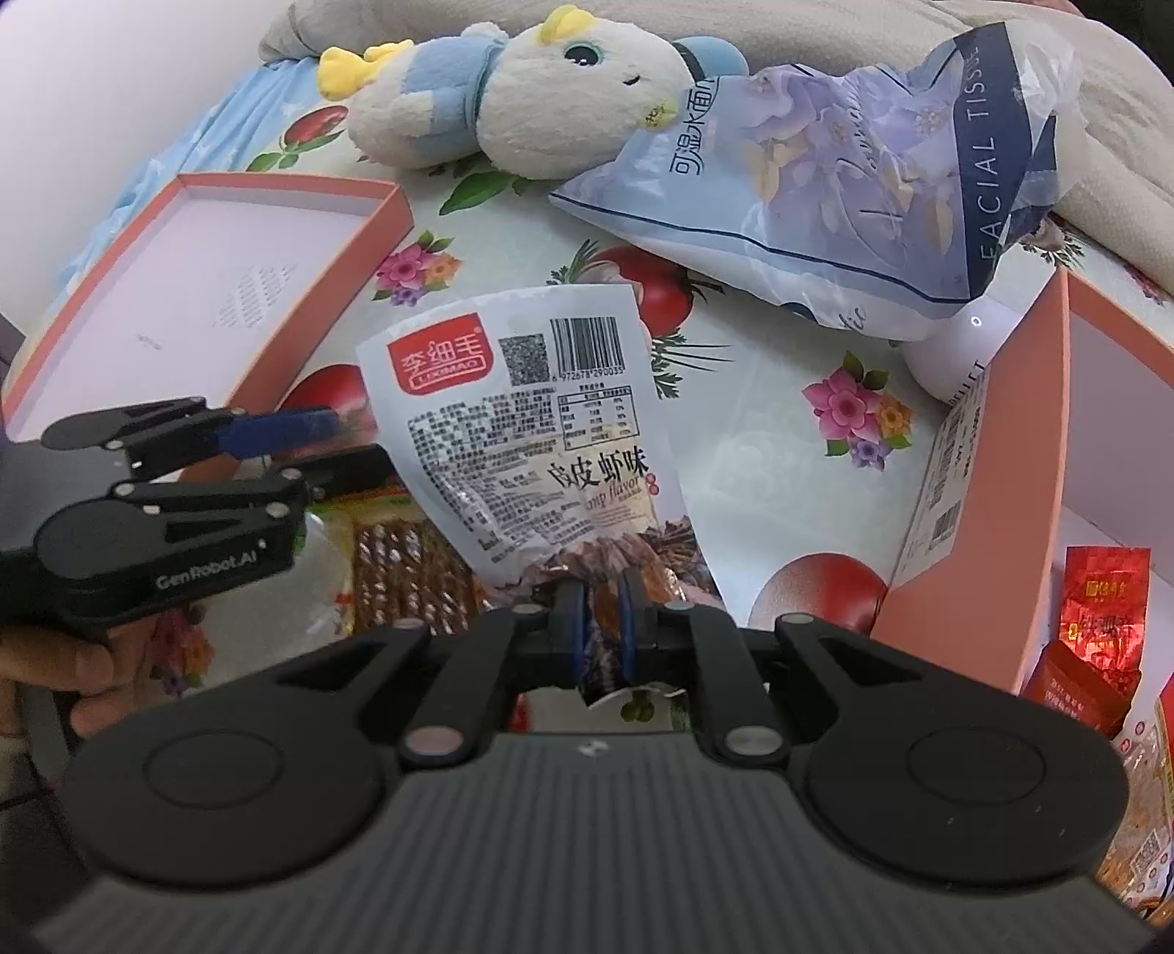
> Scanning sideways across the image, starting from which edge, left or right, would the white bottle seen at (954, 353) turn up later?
left
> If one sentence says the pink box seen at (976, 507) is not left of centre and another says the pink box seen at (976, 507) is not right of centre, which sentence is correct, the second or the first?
the first
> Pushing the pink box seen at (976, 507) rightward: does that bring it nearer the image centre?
no
